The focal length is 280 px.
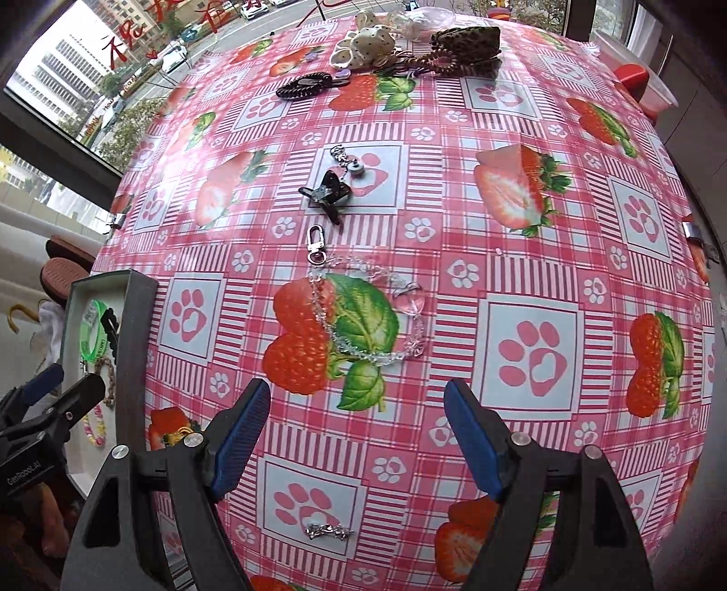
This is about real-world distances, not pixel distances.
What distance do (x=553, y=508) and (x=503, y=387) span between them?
0.101m

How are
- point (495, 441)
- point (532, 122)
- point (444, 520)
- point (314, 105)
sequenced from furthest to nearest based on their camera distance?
point (314, 105)
point (532, 122)
point (444, 520)
point (495, 441)

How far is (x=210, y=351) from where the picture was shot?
0.633 feet

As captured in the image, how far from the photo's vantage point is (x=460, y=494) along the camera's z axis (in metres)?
0.134

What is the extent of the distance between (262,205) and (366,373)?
15.8 centimetres

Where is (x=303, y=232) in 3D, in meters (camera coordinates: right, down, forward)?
(-0.038, -0.056, 0.196)

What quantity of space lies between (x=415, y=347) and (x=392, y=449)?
63mm

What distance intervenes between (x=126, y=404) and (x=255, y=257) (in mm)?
182

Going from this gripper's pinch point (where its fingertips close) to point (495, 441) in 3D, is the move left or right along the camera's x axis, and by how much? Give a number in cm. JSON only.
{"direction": "right", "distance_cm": 4.0}

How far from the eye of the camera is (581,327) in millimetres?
137

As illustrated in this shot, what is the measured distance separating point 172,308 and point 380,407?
0.645 ft

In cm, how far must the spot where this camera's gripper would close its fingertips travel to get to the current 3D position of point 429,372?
4.9

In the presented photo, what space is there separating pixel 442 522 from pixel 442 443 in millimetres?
56

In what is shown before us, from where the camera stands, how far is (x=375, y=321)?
6.66 inches

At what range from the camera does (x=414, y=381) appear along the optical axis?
6.17 inches

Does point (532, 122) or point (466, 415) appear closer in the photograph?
point (466, 415)

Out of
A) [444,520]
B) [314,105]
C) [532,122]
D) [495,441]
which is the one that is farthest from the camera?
[314,105]

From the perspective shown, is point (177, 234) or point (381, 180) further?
point (177, 234)

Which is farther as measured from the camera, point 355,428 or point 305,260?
point 305,260

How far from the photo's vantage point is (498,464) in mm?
62

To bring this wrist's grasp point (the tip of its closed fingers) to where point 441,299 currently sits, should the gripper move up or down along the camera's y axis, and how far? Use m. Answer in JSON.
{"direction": "up", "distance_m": 0.043}

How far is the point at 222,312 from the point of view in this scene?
0.647 ft

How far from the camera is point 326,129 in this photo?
0.217 m

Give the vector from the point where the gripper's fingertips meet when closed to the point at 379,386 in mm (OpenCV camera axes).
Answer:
(13, 8, 31)

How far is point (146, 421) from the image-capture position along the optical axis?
0.646ft

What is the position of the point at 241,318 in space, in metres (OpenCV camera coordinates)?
(-0.083, 0.005, 0.192)

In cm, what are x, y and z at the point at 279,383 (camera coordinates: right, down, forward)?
(-5.0, 4.7, 17.5)
